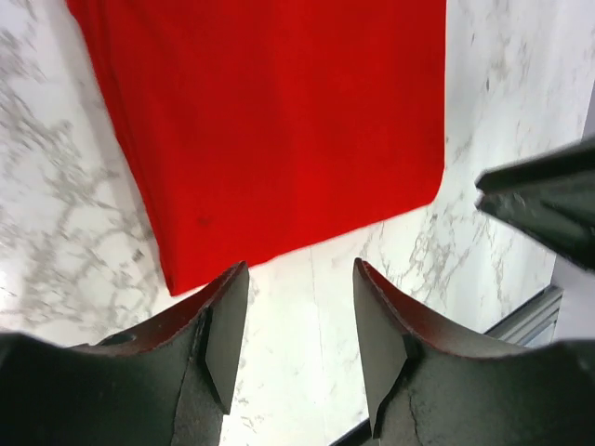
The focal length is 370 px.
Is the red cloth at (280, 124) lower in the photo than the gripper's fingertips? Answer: No.
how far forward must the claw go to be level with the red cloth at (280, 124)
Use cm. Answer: 11.9cm.
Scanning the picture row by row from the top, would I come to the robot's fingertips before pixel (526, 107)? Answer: No.
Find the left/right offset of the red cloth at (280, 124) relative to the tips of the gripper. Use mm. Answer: Left 13mm.
